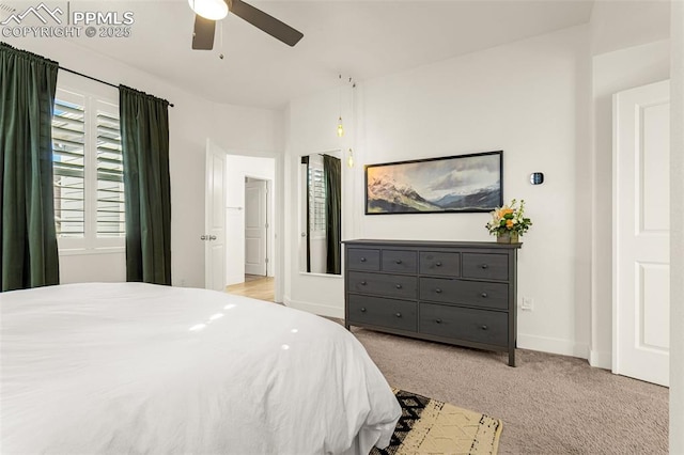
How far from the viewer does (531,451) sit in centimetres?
166

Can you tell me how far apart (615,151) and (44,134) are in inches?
176

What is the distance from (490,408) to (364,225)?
2253 millimetres

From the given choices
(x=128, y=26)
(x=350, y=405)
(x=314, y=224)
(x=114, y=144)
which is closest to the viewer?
(x=350, y=405)

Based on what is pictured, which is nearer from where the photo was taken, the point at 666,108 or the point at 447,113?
the point at 666,108

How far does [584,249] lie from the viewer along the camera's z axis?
9.25ft

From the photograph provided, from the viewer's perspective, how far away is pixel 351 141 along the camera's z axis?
3.98 meters

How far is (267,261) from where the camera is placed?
738 cm

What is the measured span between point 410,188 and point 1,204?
345cm

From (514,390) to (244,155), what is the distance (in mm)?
4035

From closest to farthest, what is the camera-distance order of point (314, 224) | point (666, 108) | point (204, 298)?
point (204, 298)
point (666, 108)
point (314, 224)

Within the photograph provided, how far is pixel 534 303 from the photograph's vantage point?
300 centimetres

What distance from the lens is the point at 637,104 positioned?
2.44m

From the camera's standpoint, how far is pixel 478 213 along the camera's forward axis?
3.22 m

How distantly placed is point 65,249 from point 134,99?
1.60 m

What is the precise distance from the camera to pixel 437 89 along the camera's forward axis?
3.46 m

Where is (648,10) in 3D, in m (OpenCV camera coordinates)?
(1.94, -1.38, 2.14)

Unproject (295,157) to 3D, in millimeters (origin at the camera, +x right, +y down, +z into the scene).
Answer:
(-613, -922, 4453)

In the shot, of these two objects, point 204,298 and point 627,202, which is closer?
point 204,298

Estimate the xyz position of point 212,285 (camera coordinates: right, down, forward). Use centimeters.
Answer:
(-150, 67, 390)

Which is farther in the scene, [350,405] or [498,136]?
[498,136]

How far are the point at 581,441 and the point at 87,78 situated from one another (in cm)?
461

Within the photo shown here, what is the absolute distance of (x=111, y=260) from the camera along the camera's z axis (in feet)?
11.0
